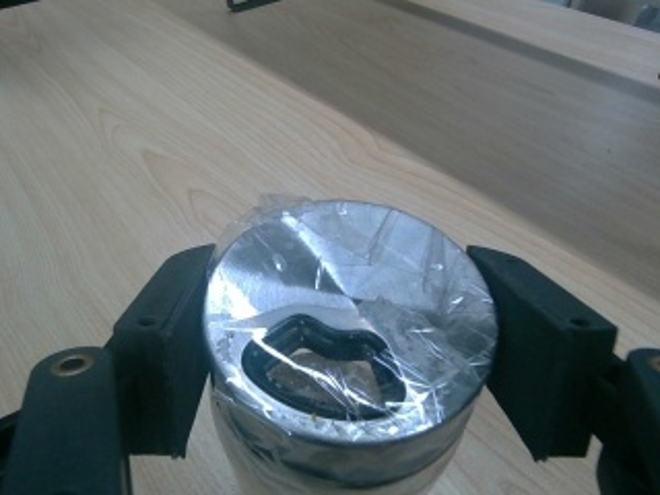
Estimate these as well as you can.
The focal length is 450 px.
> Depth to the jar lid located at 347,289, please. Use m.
Around 0.089 meters
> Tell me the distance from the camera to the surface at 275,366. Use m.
Around 0.080 meters
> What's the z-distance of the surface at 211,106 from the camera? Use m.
Around 0.408 meters
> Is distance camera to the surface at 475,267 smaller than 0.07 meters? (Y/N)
N
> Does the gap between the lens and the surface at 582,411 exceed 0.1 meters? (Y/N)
N
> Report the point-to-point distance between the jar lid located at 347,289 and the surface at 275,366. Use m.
Around 0.020 meters
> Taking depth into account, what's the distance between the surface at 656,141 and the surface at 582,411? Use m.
Around 0.374 meters
